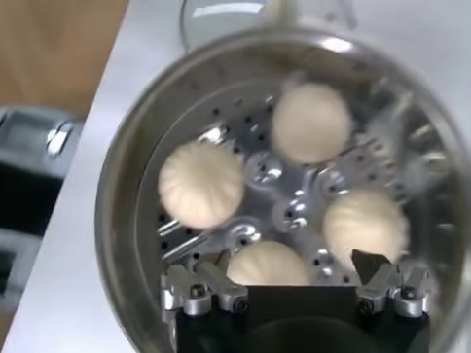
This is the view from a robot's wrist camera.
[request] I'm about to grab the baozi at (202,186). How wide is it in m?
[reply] 0.073 m
